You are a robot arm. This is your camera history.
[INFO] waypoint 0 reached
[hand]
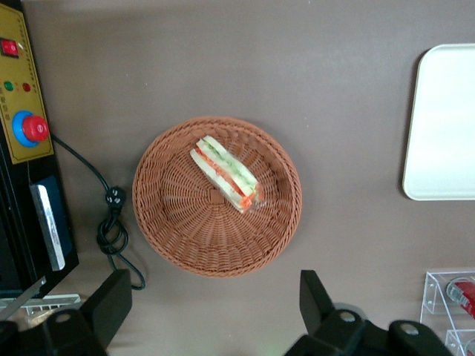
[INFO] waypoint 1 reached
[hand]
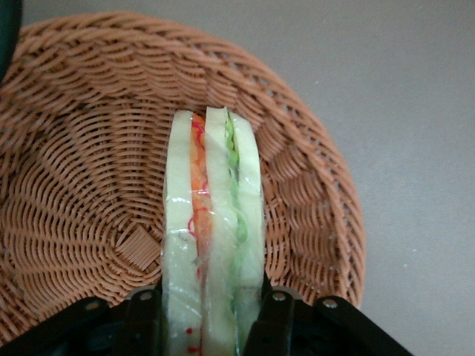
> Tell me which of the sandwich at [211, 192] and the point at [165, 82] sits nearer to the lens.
the sandwich at [211, 192]
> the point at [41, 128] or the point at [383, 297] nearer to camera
the point at [41, 128]
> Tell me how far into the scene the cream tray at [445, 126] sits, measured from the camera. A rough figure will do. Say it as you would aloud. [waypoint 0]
fifty-one centimetres
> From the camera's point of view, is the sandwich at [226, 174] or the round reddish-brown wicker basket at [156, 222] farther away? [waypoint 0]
the round reddish-brown wicker basket
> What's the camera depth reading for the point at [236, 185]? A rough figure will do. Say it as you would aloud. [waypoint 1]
fifteen centimetres
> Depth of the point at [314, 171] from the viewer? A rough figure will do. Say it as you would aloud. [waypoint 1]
seventeen centimetres
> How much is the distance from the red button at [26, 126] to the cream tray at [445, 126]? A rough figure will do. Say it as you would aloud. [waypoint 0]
seventy centimetres
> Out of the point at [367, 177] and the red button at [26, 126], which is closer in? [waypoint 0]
the red button at [26, 126]
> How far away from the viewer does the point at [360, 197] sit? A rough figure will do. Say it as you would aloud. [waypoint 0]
fifty-five centimetres
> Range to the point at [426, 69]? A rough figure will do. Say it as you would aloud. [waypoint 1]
twenty-one centimetres
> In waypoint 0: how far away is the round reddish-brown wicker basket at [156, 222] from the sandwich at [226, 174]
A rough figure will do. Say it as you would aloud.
eighteen centimetres
